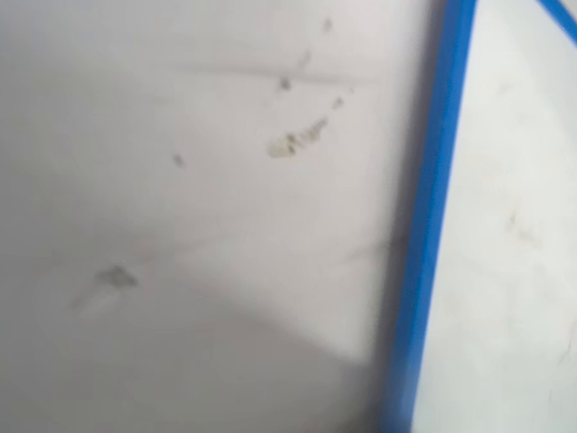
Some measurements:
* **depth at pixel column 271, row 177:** 3.1 inches.
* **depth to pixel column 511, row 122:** 4.3 inches.
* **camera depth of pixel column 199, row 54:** 2.8 inches.
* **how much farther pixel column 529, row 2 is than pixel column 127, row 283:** 1.5 inches.
